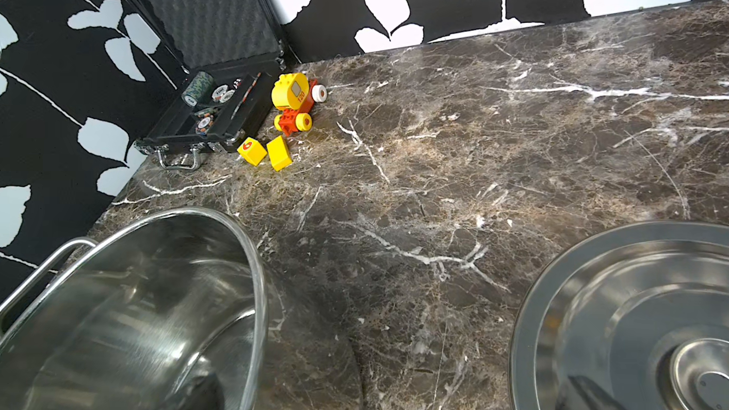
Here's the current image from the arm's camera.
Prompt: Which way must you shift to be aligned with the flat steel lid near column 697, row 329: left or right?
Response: For the flat steel lid near column 697, row 329, it's right.

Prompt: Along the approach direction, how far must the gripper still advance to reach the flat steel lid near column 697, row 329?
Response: 122 mm.

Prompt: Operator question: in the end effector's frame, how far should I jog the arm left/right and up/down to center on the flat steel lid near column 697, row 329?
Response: The gripper should go 225 mm right and 106 mm down.

